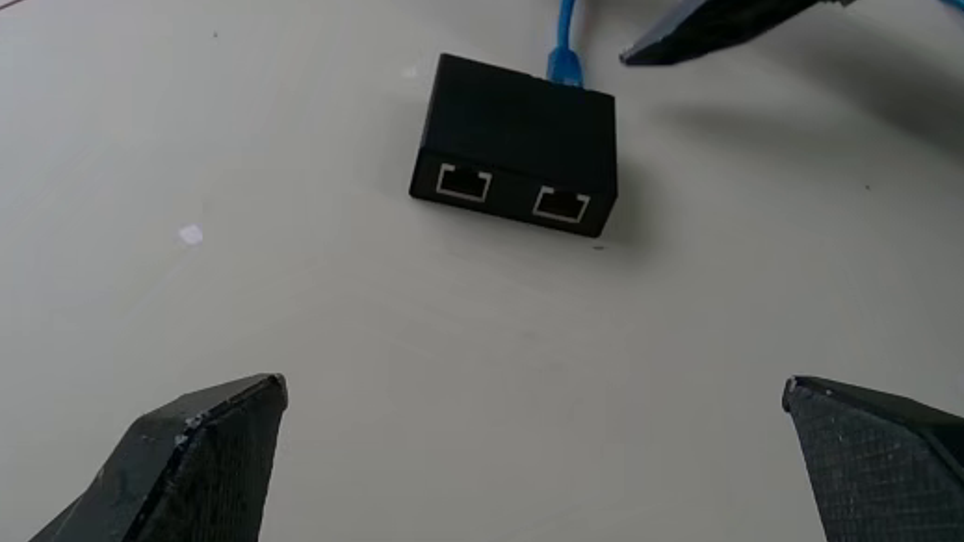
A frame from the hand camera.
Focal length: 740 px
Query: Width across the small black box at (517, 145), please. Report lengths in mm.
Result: about 57 millimetres
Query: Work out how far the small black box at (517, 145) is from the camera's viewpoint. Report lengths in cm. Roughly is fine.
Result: about 21 centimetres
